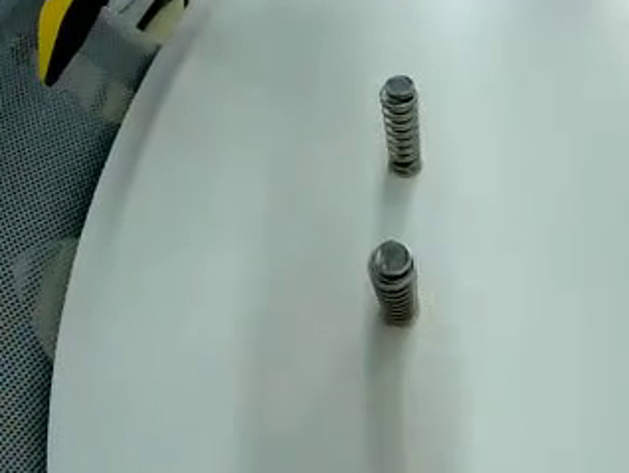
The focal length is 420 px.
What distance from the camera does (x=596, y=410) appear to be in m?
0.137

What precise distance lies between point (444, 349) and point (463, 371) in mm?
13

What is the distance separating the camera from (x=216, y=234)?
217 millimetres

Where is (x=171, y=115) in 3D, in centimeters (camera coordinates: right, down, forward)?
(-10.0, -8.6, 27.1)

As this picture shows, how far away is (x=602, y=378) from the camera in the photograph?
0.142 m

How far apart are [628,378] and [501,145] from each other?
5.26 inches

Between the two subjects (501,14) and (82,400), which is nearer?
(82,400)

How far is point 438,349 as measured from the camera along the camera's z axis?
166 millimetres

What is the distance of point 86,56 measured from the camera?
0.293 metres

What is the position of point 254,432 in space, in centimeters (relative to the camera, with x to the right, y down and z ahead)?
(-2.9, 8.4, 16.9)

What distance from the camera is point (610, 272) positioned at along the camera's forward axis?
0.530 ft

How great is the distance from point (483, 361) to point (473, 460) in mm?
42

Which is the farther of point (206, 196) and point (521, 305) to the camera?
point (206, 196)

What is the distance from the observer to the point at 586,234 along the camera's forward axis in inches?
6.78

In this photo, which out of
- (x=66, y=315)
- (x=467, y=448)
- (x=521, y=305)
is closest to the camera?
(x=467, y=448)

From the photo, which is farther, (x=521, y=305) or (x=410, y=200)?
(x=410, y=200)

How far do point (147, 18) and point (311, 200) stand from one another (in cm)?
192.0

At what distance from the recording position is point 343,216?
20.4 cm

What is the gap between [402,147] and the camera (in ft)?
0.629

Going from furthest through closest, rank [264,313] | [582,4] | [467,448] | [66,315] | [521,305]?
[582,4], [66,315], [264,313], [521,305], [467,448]

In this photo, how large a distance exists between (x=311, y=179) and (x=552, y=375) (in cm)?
15.1

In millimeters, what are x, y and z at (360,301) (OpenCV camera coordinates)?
(21, 29, 183)

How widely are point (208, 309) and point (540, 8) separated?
309 millimetres
